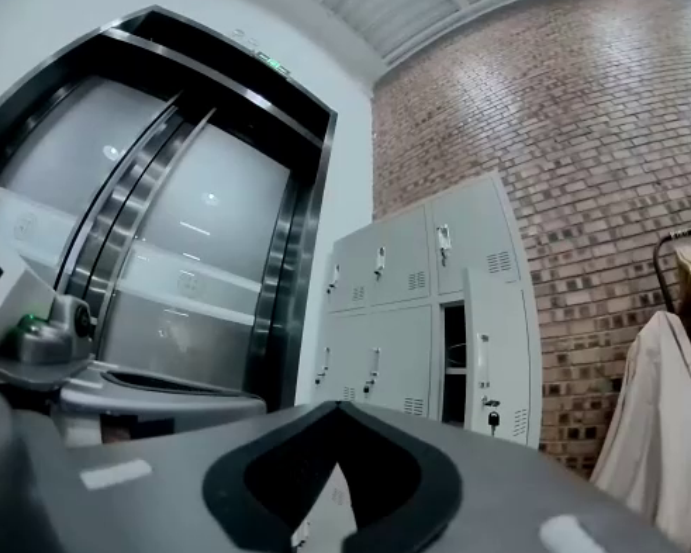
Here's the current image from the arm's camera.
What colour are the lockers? The lockers are light grey.
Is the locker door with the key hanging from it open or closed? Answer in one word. Open
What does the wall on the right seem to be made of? Bricks
For this image, determine the depth of point (366, 325). 86.1 cm
What's the distance to the spot at (491, 420) from the camera position? 31.4 cm
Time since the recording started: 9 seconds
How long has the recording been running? 9 seconds
how far away is point (408, 269) from the camera in this shot 81.2 cm
Does point (379, 355) lie beyond 60 cm of the camera? yes
